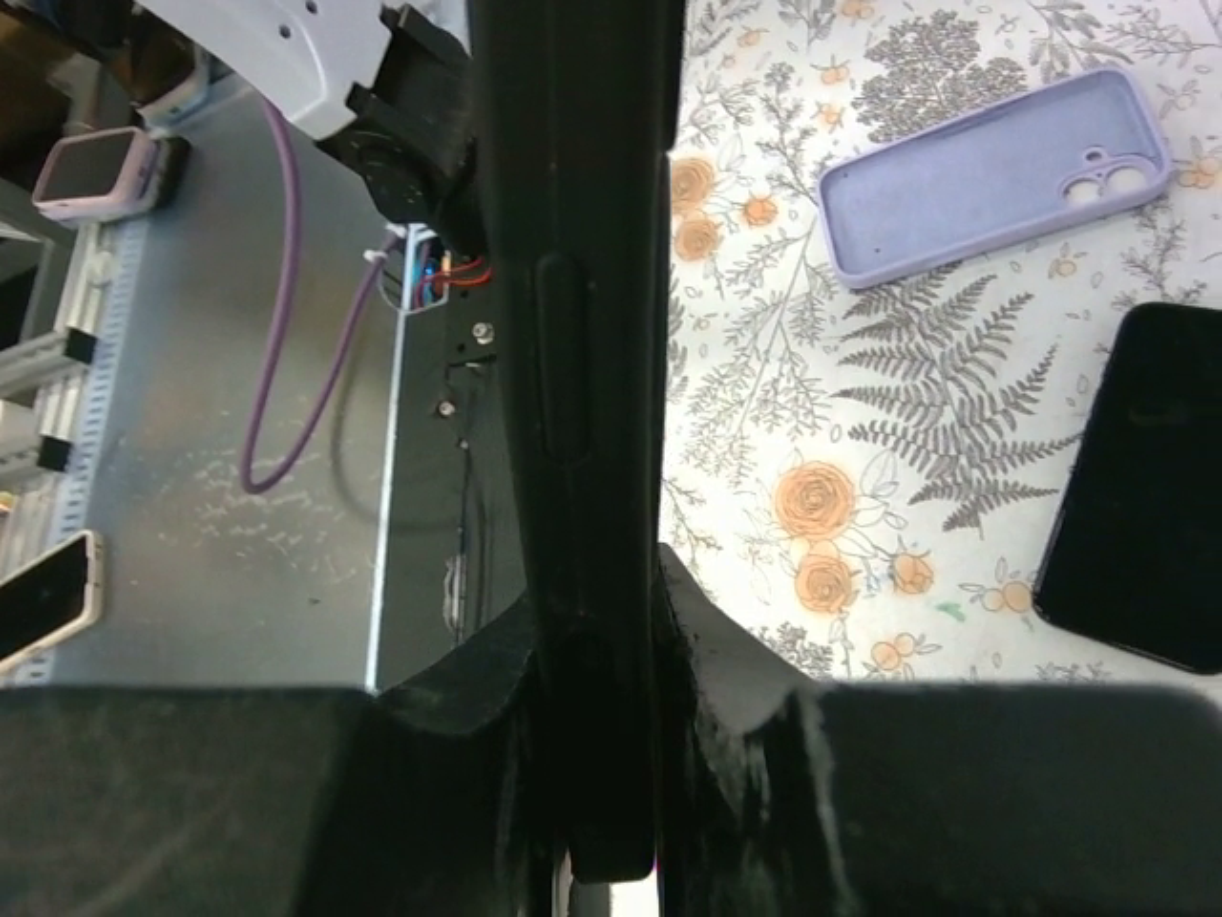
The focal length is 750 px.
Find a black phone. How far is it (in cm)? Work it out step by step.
Position in the image: (1131, 568)
Endpoints: (1128, 316), (1128, 648)
Size in the image = 648 - 316 = 332 px
Physical size ~ 14.2 cm
Depth = focal length * physical size / size in the image = 750 * 14.2 / 332 = 32.1 cm
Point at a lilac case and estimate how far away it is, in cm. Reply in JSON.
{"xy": [1037, 163], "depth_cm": 36.3}
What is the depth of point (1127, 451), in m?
0.310
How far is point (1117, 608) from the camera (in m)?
0.297
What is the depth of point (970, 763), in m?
0.032
